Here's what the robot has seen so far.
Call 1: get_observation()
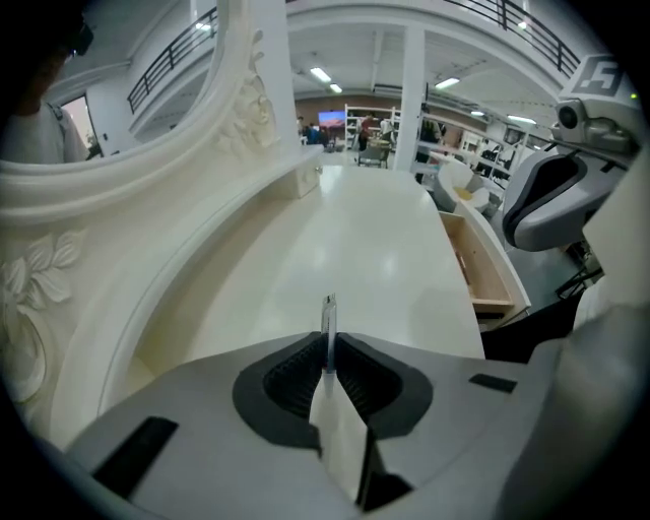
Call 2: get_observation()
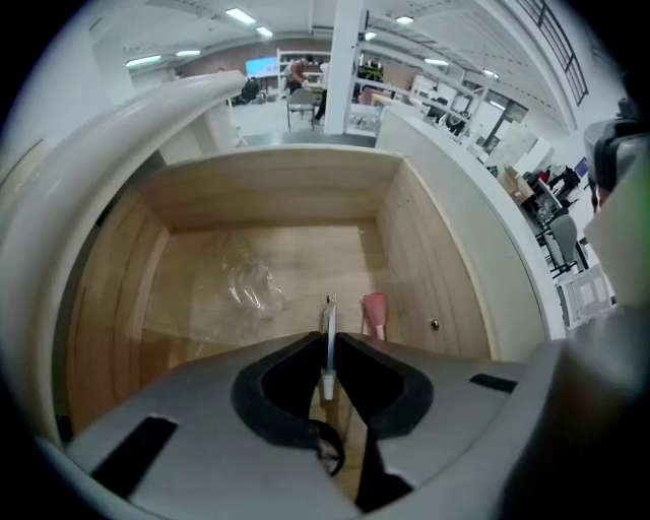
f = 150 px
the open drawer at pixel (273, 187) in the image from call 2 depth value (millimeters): 119
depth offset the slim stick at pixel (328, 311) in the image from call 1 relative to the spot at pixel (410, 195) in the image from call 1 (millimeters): -219
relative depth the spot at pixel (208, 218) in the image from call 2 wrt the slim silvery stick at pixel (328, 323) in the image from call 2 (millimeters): 21
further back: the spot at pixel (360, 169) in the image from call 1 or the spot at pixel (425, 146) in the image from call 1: spot at pixel (425, 146) in the image from call 1
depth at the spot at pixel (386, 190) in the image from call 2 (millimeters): 126
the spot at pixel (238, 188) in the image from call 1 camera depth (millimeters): 178
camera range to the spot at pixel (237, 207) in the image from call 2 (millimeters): 132
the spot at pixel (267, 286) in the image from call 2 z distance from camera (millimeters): 128
